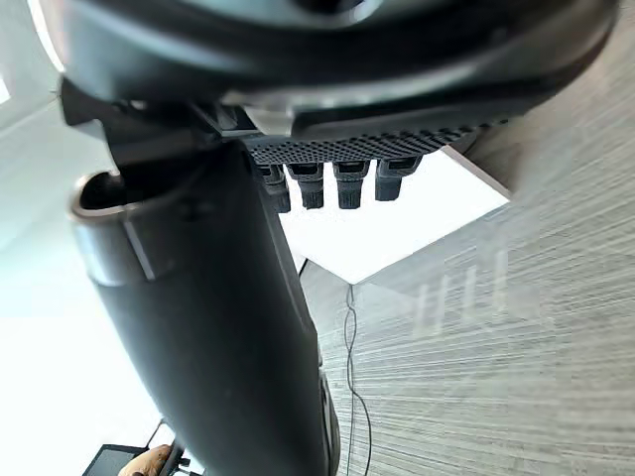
Question: Taking point x=246, y=21 as the reference, how far behind it is point x=297, y=346 in depth in millimeters?
Answer: 33

Question: Depth estimate for point x=205, y=411, please. In millimeters, please.
Answer: 61

Question: Estimate how far from the lens point x=294, y=45 is. In millimeters, please.
Answer: 42

Question: For this image, determine the depth of point x=219, y=445. In millimeters, please.
Answer: 66

Question: how much behind point x=89, y=233 is point x=269, y=251
In millimeters, please.
Answer: 22

Question: Measure point x=89, y=233 to point x=205, y=411, straight line. In millimeters, please.
Answer: 42

Question: Tell me how far it is between point x=246, y=21 and point x=294, y=45. In millimeters, please.
Answer: 7

Question: I'd like to know the distance between point x=269, y=251 and point x=219, y=445. In millimeters, please.
Answer: 45

